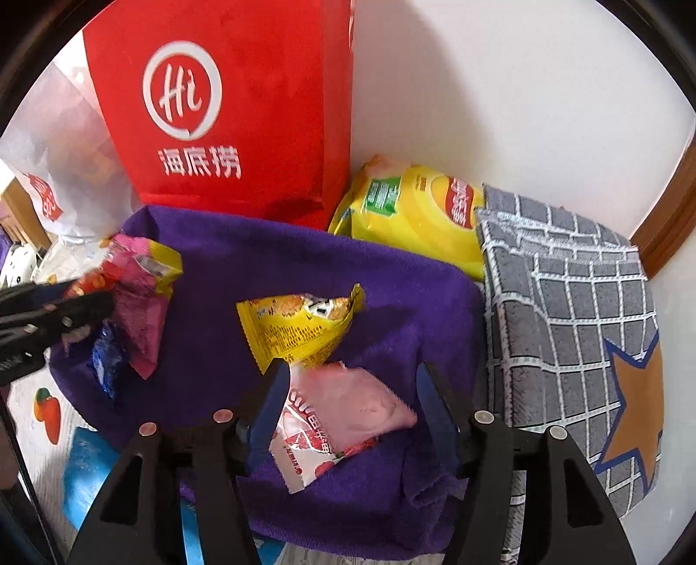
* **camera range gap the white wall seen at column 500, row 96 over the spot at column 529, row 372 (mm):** 44
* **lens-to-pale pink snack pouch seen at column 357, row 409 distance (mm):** 140
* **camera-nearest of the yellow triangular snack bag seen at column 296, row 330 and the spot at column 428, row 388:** spot at column 428, row 388
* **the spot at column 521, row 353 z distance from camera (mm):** 133
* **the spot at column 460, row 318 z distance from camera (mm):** 172
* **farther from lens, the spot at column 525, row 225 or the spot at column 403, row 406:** spot at column 525, row 225
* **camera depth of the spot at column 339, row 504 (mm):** 127
